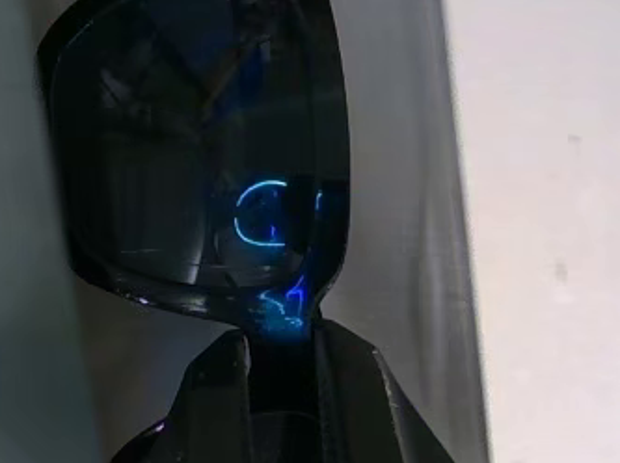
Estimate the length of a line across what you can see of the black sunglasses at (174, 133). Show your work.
Actual size: about 5.0 cm
Opposite edges: (54, 153), (344, 107)
Size in the image = sqrt((344 - 54)^2 + (153 - 107)^2) = 294 px
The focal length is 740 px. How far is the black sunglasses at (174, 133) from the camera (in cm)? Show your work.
Depth = focal length * actual size / size in the image = 740 * 5.0 / 294 = 12.6 cm
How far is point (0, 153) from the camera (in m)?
0.132
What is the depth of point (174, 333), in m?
0.146
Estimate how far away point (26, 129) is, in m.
0.131
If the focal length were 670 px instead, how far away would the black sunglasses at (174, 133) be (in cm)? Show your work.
Depth = focal length * actual size / size in the image = 670 * 5.0 / 294 = 11.4 cm
